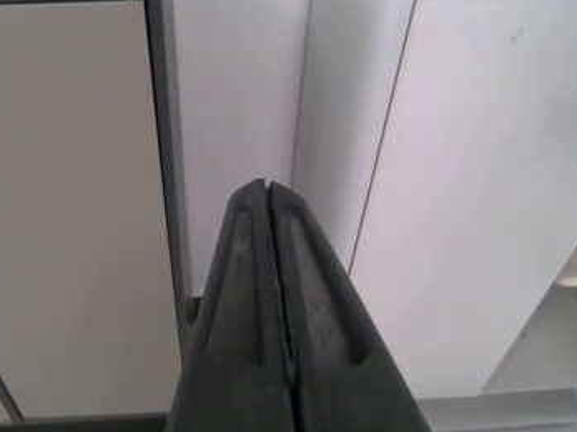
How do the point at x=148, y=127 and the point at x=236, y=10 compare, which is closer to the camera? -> point at x=148, y=127
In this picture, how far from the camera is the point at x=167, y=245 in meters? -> 0.512
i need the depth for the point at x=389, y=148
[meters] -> 0.467
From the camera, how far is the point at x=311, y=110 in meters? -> 0.645
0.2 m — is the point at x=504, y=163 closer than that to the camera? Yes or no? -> no
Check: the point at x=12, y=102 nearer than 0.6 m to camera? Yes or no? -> yes
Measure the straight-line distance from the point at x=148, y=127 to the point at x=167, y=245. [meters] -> 0.135
